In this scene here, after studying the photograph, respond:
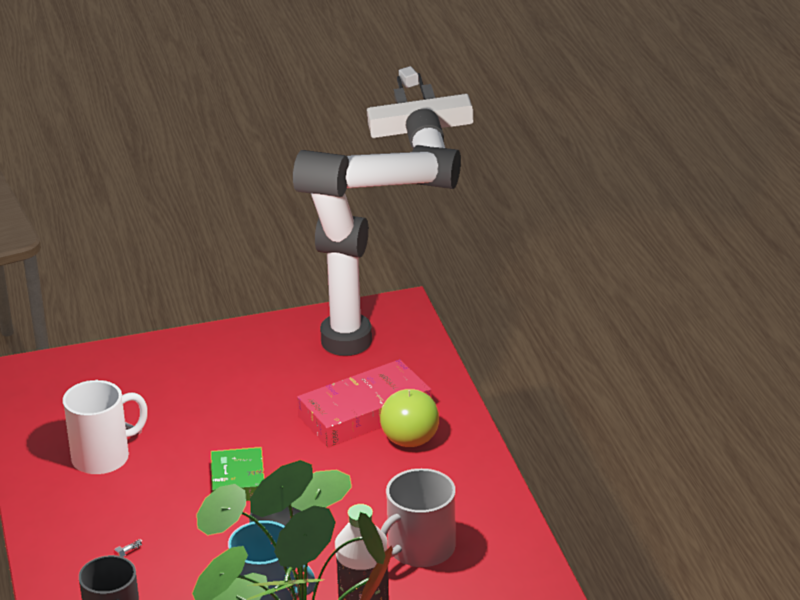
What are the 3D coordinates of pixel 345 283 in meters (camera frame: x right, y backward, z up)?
(-0.082, -3.031, 0.025)

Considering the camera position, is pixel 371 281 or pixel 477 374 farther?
pixel 371 281

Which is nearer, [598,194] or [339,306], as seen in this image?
[339,306]

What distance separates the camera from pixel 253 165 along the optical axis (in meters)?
5.367

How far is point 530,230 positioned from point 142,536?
8.095ft

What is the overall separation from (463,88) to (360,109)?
1.017 ft

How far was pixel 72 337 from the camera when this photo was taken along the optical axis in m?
4.711

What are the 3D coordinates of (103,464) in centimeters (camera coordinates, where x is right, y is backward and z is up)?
(-41.7, -285.3, -23.2)

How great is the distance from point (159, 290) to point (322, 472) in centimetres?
260.4

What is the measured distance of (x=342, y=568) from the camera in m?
2.546

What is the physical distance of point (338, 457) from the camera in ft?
9.452

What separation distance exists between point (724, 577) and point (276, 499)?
6.437 feet

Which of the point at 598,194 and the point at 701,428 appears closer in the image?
the point at 701,428

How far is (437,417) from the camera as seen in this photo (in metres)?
2.877

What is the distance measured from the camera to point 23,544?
2736 mm

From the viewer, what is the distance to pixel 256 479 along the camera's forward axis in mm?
2801

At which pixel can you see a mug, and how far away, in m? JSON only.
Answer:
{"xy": [99, 426], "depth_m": 2.816}

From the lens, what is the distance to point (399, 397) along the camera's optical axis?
2.870 m
